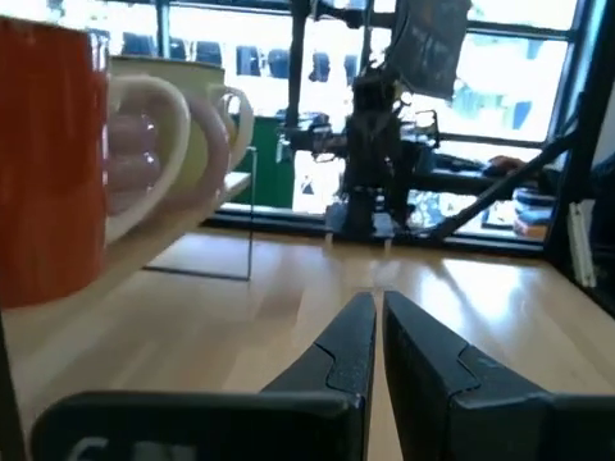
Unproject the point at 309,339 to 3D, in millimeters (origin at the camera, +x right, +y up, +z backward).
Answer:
(3, -121, -456)

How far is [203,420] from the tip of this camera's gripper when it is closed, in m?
0.078

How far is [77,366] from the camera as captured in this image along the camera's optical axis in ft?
1.293

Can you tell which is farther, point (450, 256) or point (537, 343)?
point (450, 256)

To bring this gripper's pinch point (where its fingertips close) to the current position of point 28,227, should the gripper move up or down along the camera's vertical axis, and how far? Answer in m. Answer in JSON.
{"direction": "up", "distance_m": 0.021}

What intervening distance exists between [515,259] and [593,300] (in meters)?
0.165

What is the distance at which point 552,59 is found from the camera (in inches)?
126.56

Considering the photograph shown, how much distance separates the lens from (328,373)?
63 mm

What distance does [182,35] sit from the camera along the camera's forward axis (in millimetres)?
2939

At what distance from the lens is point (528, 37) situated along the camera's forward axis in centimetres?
316.4

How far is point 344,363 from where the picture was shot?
66mm

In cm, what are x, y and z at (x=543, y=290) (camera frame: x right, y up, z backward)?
(37.0, -9.3, -62.0)

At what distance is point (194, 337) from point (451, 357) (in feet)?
1.372

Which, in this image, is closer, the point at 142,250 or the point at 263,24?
the point at 142,250

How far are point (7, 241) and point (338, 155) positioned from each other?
47.5 cm

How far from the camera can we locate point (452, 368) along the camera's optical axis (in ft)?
0.210

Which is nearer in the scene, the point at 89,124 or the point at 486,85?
the point at 89,124

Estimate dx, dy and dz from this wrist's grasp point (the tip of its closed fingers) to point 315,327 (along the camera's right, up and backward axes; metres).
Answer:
(-0.008, -0.092, -0.372)

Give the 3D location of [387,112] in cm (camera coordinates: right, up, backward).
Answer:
(11.4, 16.7, -58.0)

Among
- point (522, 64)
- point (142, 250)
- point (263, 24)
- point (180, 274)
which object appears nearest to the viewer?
point (142, 250)

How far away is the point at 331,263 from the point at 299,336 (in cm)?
22.5

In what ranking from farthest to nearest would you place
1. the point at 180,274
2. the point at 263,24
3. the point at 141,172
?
the point at 263,24
the point at 180,274
the point at 141,172

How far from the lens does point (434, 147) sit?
23.24 inches

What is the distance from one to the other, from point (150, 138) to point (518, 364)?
41.6 centimetres

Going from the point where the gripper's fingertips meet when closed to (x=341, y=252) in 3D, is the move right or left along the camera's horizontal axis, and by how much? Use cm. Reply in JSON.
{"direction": "right", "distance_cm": 4.2}

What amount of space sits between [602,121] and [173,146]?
71.9 cm

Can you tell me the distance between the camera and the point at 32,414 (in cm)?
33.6
